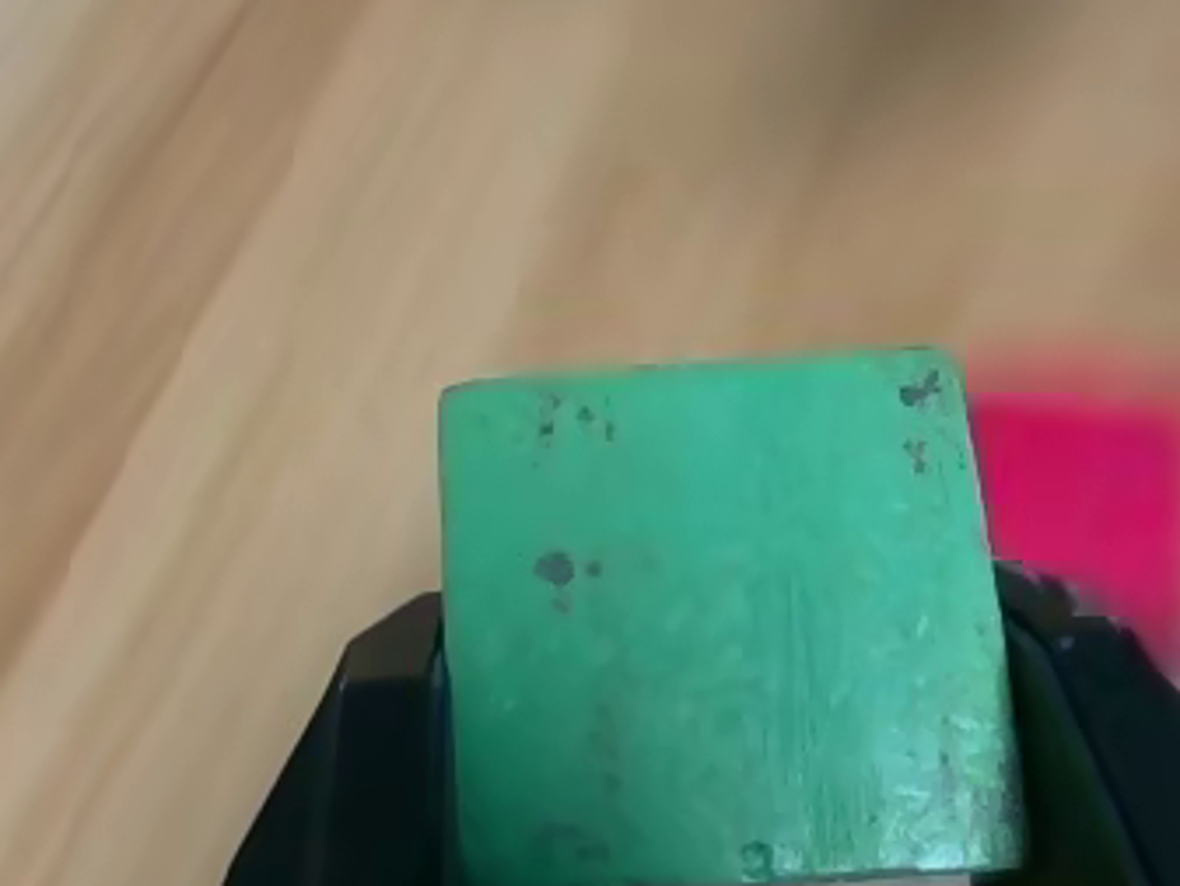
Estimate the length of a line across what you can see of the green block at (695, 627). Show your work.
Actual size ≈ 4.0 cm
Opposite edges: (447, 645), (999, 606)
Size in pixels = √((999 − 447)² + (645 − 606)²) = 553 px
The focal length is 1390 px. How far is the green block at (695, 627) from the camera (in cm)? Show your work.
Depth = focal length × actual size ÷ size in pixels = 1390 × 4.0 ÷ 553 = 10.1 cm
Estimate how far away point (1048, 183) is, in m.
0.27
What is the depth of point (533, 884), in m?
0.10
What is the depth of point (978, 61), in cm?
28.0
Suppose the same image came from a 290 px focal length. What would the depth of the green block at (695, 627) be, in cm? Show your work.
Depth = focal length × actual size ÷ size in pixels = 290 × 4.0 ÷ 553 = 2.1 cm
